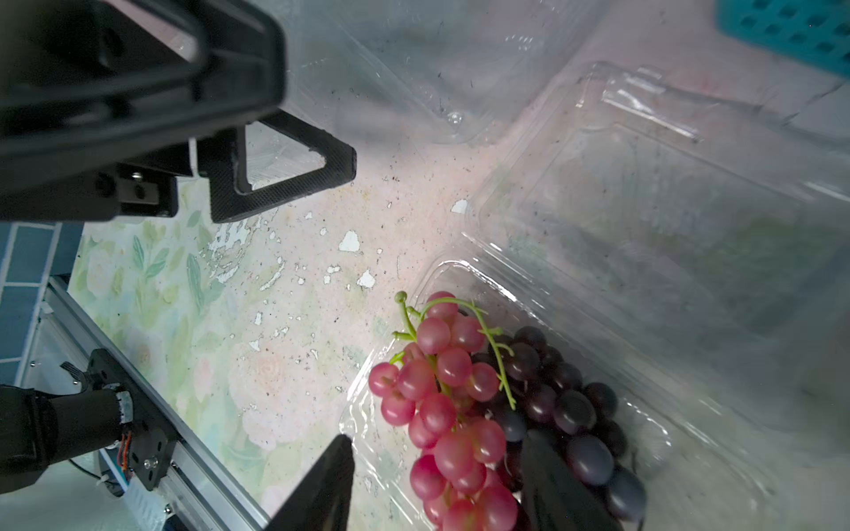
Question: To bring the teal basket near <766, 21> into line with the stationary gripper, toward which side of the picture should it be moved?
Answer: Left.

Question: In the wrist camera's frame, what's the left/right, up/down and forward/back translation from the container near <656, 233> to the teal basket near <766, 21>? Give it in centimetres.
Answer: 4.7 cm right; 10.3 cm up; 1.3 cm back.

